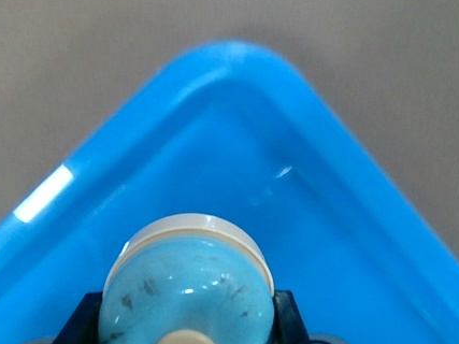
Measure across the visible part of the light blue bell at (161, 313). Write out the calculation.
Actual span: about 5.5 cm
Opposite edges: (99, 313), (274, 313)
Span in the image = 274 - 99 = 175 px
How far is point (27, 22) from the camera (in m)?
0.185
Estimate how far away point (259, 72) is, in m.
0.158
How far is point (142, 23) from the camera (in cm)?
18.5
